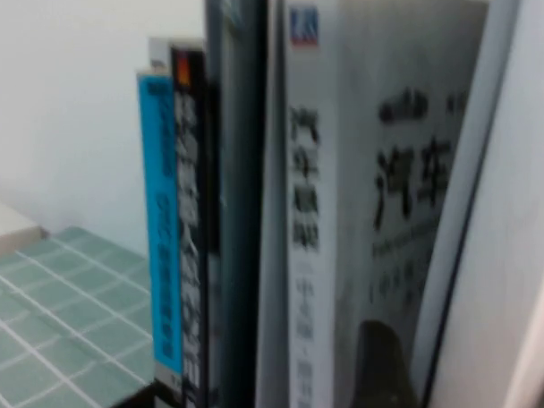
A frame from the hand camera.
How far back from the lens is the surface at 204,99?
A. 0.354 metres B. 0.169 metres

B.

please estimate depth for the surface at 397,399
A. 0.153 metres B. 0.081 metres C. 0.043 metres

B.

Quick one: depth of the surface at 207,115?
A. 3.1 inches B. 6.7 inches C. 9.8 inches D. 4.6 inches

B.

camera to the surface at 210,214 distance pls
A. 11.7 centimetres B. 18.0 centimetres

B.

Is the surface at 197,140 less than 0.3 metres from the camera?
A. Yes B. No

A.

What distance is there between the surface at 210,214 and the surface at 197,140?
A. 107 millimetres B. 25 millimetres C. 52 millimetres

B.

